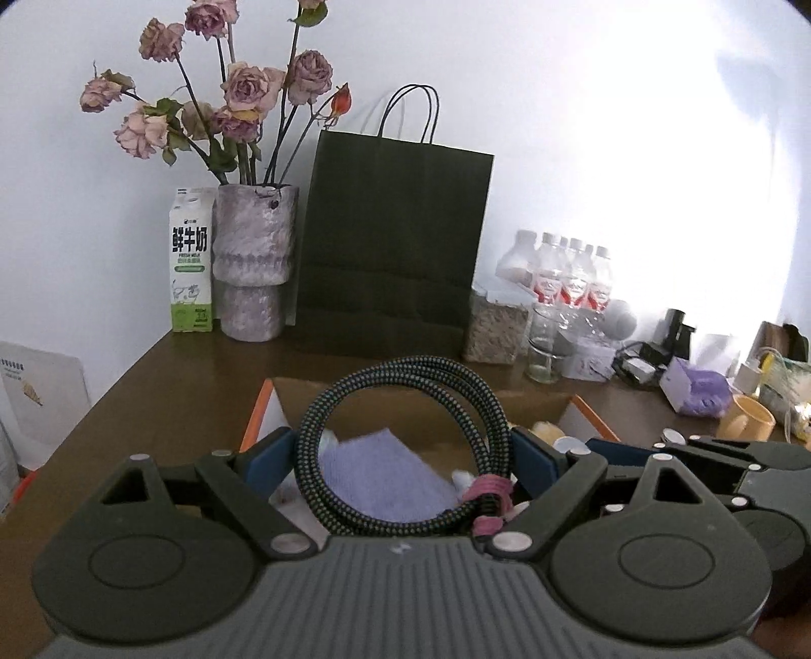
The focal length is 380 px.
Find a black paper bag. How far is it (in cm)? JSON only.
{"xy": [395, 214], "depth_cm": 51.8}
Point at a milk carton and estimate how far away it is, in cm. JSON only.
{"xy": [190, 216], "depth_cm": 49.8}
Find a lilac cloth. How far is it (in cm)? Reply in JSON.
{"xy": [373, 472], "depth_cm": 26.7}
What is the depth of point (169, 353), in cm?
49.2
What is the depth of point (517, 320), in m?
0.60
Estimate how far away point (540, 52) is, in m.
0.52
